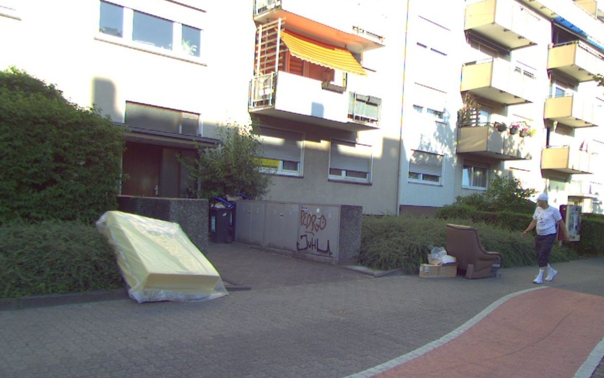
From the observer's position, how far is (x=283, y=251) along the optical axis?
11300mm

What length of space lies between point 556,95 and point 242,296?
27.1 metres

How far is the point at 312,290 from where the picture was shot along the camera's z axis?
7486 mm

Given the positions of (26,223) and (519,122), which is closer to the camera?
(26,223)

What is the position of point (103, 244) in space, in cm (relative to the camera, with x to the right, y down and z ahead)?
(-254, 69, 655)

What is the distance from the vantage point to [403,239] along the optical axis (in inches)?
404

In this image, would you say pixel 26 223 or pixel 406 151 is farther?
pixel 406 151

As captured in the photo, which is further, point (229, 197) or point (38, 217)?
point (229, 197)

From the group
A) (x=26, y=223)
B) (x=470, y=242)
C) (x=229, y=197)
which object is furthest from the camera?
(x=229, y=197)

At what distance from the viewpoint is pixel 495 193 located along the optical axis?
19576 millimetres

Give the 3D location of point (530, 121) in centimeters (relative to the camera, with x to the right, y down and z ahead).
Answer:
(1244, -353, 2794)

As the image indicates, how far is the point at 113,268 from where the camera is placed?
633 centimetres

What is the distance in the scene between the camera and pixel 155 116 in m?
13.9

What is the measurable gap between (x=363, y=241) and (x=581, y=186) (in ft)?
89.2

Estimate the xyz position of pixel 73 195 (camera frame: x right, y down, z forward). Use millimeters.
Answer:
(-3632, 96, 8207)

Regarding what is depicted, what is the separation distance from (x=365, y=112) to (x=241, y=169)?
5.77 metres

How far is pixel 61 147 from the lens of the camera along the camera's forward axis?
7959mm

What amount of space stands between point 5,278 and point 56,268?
0.53m

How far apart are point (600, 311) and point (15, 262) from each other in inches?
299

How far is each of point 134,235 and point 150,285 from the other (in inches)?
29.1

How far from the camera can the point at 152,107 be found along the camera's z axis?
1383 cm

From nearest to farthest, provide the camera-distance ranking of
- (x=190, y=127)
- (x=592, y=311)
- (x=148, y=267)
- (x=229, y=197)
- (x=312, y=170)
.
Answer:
(x=148, y=267)
(x=592, y=311)
(x=229, y=197)
(x=190, y=127)
(x=312, y=170)

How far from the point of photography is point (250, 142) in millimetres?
13689
